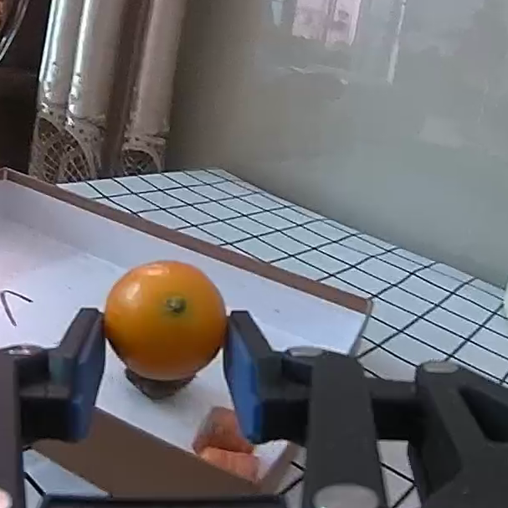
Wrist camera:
Pushing the orange seen at (x=163, y=312) to the white tray seen at (x=47, y=244) moves it, in depth from the camera, farther
from the camera's view, the white tray seen at (x=47, y=244) is, relative to the orange seen at (x=163, y=312), on the left.
